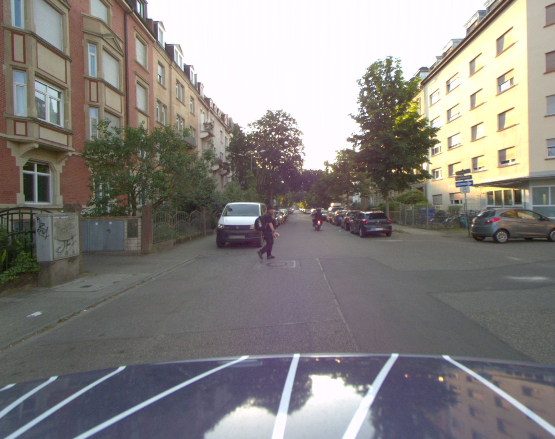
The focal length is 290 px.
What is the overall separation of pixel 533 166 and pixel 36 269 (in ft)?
82.4

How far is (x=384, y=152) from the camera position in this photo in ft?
53.3

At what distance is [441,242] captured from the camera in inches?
534

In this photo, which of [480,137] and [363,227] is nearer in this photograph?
[363,227]

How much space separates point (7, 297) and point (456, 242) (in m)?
15.4

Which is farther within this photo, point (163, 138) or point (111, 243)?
point (163, 138)

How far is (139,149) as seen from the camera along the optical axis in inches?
490

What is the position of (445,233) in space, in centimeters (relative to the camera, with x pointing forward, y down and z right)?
(1697, 81, 1024)

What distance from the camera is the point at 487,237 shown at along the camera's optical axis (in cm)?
1167

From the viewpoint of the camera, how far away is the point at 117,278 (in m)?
7.68

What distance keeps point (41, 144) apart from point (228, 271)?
35.0ft

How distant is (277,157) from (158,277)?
29.8 m

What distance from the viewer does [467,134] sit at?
24901 millimetres

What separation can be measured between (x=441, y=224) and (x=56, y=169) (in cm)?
2220

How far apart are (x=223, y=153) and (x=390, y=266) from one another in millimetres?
40741

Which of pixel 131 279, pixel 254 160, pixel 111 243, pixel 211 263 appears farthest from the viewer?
pixel 254 160

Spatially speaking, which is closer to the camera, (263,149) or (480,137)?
(480,137)

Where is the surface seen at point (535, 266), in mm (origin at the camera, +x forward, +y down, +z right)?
(7453, 1280, 7024)

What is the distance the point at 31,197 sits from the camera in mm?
13534

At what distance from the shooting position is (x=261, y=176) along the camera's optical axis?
37.9 metres

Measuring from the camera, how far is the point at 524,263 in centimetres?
782

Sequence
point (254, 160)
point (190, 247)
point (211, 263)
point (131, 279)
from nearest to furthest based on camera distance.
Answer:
point (131, 279) < point (211, 263) < point (190, 247) < point (254, 160)

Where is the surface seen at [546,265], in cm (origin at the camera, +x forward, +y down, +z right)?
(745, 124, 736)
